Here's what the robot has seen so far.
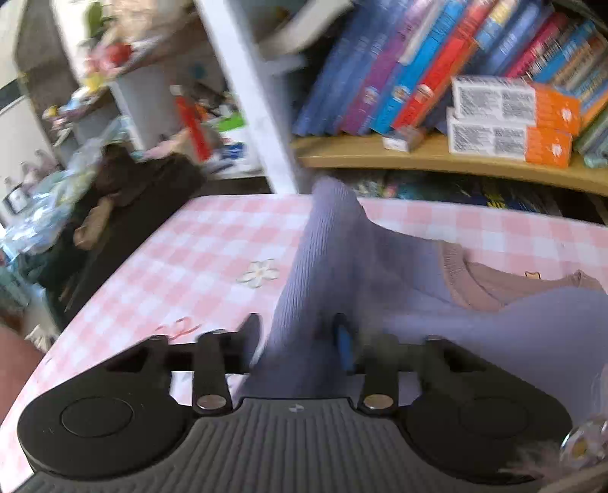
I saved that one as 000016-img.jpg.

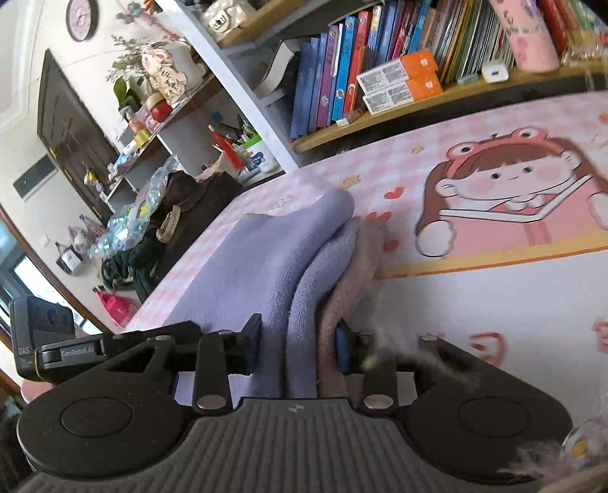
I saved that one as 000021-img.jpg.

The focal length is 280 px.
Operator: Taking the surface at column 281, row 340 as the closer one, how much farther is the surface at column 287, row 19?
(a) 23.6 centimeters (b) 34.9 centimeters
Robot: b
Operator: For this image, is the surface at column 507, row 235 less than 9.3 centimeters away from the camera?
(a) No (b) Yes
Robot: a
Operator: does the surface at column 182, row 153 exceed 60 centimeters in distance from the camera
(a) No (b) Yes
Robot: b
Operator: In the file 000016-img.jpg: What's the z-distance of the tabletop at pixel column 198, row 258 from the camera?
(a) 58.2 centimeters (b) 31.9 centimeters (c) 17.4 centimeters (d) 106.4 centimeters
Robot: b
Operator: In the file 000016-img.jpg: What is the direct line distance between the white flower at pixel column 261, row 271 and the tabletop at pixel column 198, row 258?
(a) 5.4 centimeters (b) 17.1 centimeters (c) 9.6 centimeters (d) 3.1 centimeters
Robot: c
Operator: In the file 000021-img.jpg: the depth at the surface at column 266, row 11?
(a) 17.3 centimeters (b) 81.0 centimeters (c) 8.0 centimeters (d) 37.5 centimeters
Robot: d
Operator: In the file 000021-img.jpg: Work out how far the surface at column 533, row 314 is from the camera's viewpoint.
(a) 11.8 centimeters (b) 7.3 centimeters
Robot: a
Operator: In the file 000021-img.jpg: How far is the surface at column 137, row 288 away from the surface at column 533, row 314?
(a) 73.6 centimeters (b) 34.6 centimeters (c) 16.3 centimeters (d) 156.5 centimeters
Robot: a
